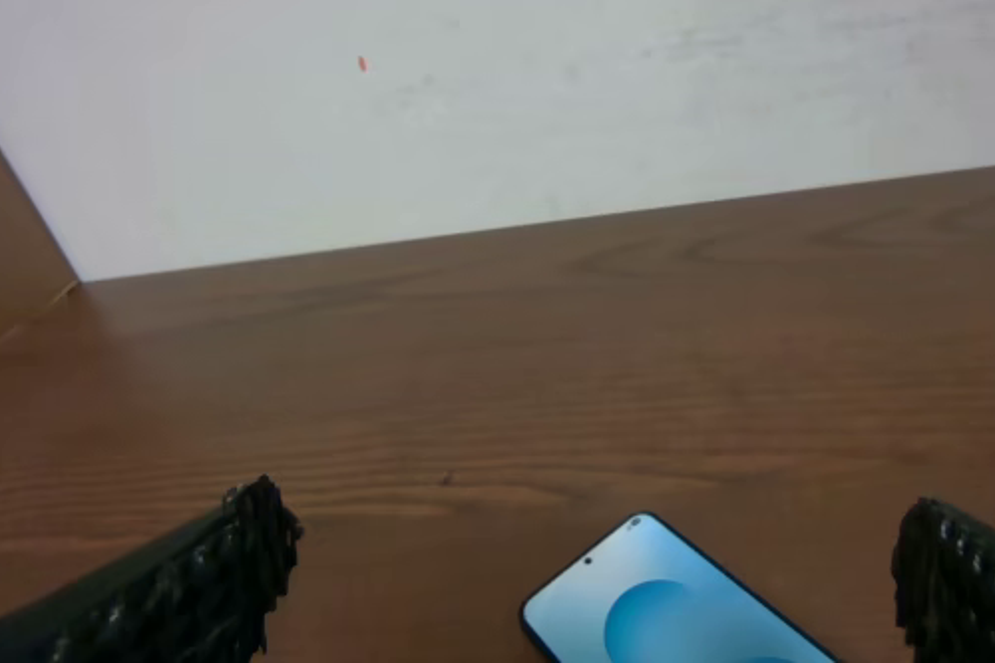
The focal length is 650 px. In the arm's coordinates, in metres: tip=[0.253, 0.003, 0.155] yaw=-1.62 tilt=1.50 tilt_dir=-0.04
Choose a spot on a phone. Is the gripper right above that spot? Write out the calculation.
Phone: pixel (679, 614)
Spot straight below the gripper: below the picture
Gap right in the picture ≈ 0.014 m
Gap up in the picture ≈ 0.090 m
Picture right, in the arm's axes = (cos(yaw), sin(yaw)) = (cos(-1.62), sin(-1.62)) = (-0.049, -0.999)
Picture up, in the arm's axes = (-sin(yaw), cos(yaw)) = (0.999, -0.049)
Move = gap right × picture right + gap up × picture up = 0.014 × (-0.049, -0.999) + 0.090 × (0.999, -0.049) = (0.089, -0.018) m
Goal = tip + move = (0.253, 0.003) + (0.089, -0.018) = (0.342, -0.015) m
Distance to move = √(0.089² + (-0.018)²) = 0.091 m
Lined up (within 0.02 m)? 0.091 ≥ 0.02, so no
